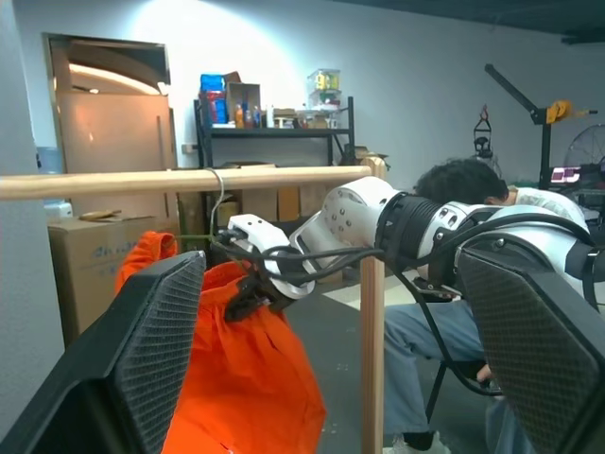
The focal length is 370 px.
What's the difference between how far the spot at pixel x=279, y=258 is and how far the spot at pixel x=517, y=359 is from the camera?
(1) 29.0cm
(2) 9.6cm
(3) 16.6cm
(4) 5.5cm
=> 1
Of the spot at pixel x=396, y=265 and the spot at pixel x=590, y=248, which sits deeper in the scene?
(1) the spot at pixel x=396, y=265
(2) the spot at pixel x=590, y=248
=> 1
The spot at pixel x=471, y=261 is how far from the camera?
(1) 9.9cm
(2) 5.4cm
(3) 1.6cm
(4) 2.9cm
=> 1
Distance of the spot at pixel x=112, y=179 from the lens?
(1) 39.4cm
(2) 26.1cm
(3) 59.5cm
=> 1
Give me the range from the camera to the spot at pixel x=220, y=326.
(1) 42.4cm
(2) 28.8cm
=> 1
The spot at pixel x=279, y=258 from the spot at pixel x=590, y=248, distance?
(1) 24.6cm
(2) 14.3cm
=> 1
